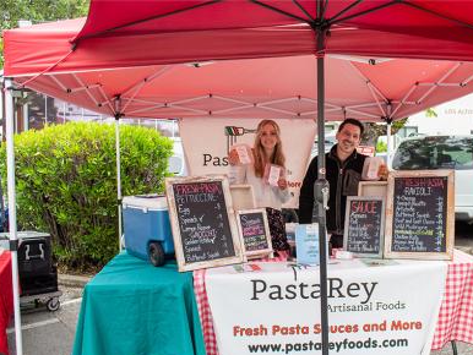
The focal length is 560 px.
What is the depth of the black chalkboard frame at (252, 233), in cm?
381.2
